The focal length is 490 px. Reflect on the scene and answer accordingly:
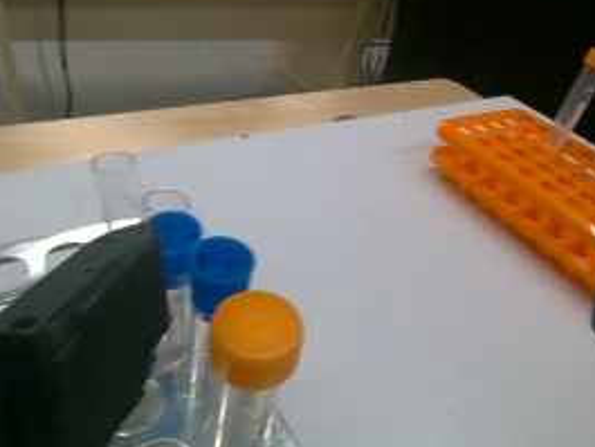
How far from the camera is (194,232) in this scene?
137mm

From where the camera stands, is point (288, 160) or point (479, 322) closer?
point (479, 322)

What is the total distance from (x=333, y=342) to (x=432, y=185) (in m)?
0.206

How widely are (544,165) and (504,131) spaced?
5.6cm

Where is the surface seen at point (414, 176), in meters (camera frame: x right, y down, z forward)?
(0.104, -0.042, 0.427)

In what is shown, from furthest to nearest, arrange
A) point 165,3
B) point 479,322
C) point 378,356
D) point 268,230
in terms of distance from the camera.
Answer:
point 165,3, point 268,230, point 479,322, point 378,356

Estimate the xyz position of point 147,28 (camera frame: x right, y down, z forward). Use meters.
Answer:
(-0.442, -0.578, 1.485)

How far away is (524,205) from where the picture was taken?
0.371 m

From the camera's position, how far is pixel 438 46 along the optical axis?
1.434 m

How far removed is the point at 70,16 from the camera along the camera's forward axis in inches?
53.54

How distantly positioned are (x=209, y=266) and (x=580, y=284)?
0.318 m

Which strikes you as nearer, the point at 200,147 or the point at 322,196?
the point at 322,196

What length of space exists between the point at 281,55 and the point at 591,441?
225.6cm

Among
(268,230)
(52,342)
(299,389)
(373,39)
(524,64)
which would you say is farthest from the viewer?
(373,39)

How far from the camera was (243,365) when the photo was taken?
0.101 m

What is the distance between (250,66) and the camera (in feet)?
7.733

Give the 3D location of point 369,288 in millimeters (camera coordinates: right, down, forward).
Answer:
(46, 42, 309)

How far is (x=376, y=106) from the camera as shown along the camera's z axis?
58.4cm

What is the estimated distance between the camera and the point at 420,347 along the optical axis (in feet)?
0.910

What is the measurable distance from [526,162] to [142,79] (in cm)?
193.0

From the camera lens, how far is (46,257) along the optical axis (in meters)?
0.188

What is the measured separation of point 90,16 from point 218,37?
0.396 meters

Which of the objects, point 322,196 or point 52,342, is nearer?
point 52,342
